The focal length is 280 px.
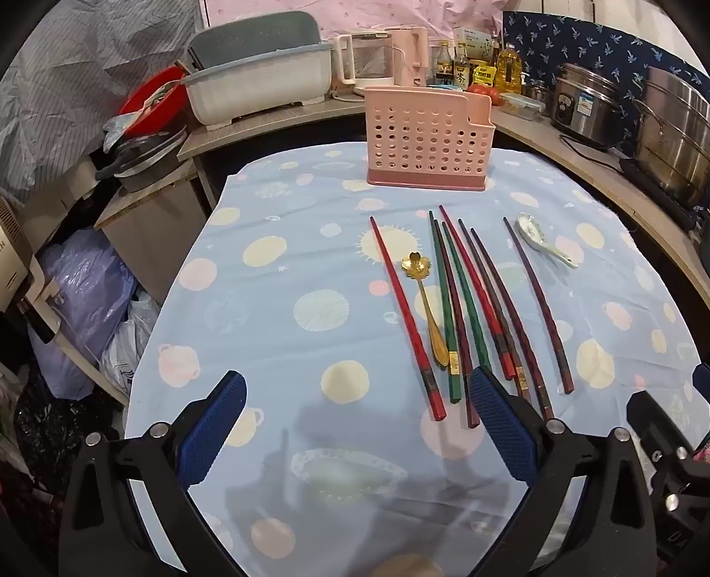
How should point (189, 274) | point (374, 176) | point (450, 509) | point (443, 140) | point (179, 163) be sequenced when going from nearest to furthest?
point (450, 509), point (189, 274), point (443, 140), point (374, 176), point (179, 163)

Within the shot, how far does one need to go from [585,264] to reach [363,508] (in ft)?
1.15

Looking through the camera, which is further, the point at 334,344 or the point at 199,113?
the point at 199,113

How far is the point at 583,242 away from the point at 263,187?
19.55 inches

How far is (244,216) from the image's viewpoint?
353mm

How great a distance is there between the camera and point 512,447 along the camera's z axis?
6.6 cm

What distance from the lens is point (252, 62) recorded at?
1.520 feet

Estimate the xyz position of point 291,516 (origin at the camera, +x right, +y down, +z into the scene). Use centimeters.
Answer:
(-4.0, 14.4, 12.7)

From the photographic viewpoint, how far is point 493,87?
0.74 meters

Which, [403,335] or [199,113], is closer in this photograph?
[403,335]

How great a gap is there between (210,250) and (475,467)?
0.34 metres

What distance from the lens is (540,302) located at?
22.5 cm

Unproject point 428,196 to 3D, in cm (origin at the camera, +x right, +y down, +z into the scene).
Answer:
(10.3, -12.8, 36.2)

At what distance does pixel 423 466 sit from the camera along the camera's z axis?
147 millimetres

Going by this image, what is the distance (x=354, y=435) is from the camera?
0.544 ft

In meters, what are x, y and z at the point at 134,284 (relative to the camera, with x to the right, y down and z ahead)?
(-0.731, -0.014, 0.702)

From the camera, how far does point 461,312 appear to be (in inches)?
8.83

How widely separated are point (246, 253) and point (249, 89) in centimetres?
52.6

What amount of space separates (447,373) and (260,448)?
0.477ft

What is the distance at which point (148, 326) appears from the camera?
71.2cm

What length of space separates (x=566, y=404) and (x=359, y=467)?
0.542 ft

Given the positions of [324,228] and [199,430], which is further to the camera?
[324,228]

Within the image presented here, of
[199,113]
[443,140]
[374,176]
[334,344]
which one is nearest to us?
[334,344]
